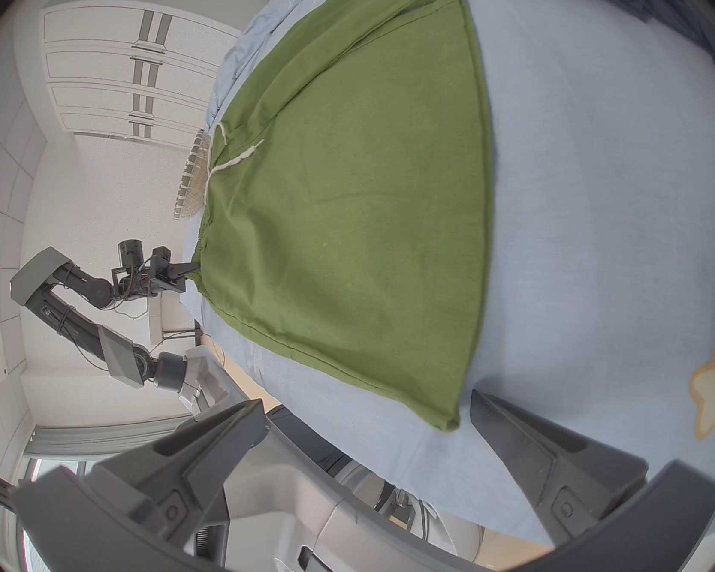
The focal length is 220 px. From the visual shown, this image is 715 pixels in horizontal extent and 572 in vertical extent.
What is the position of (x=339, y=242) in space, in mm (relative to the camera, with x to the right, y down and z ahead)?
(-11, -27, 137)

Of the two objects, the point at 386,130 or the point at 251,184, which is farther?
the point at 251,184

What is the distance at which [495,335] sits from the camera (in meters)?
0.077

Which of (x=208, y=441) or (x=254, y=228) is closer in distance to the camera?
(x=208, y=441)

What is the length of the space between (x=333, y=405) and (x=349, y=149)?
0.174m

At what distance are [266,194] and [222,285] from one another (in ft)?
0.480

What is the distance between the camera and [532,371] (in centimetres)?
6.6

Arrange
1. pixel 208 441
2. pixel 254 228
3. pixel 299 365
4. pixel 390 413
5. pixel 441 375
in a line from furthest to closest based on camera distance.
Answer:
1. pixel 254 228
2. pixel 299 365
3. pixel 390 413
4. pixel 441 375
5. pixel 208 441

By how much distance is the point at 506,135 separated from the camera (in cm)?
7.4

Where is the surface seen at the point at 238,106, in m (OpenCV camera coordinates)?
(-0.174, -0.263, 0.249)

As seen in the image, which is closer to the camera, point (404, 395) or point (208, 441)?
point (208, 441)

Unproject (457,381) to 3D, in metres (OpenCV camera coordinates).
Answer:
(0.042, 0.040, 0.084)

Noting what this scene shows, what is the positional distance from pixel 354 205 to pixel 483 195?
7.4 centimetres

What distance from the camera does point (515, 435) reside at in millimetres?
53

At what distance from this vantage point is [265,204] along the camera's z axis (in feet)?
0.684

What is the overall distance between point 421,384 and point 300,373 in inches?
4.26

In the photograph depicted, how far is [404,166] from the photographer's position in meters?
0.108

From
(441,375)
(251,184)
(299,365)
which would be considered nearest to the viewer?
(441,375)

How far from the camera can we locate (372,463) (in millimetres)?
116

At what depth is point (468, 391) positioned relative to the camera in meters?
0.082

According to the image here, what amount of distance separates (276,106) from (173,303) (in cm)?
343.3

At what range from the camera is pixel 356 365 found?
12.2 cm

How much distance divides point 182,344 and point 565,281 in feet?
12.577
